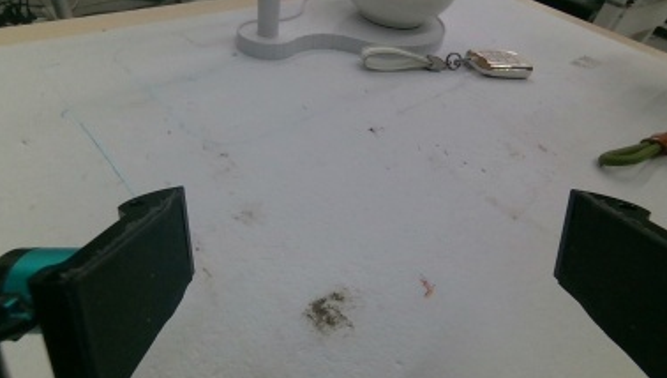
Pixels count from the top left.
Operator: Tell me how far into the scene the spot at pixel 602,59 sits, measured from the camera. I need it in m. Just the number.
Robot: 0.493
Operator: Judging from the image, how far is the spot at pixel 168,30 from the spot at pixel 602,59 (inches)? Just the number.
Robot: 20.8
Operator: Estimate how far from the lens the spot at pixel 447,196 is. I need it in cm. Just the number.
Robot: 26.0
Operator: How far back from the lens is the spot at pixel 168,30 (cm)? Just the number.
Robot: 37.0
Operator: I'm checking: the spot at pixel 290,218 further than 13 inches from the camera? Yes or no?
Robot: no
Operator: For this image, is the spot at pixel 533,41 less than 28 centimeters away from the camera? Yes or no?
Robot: no
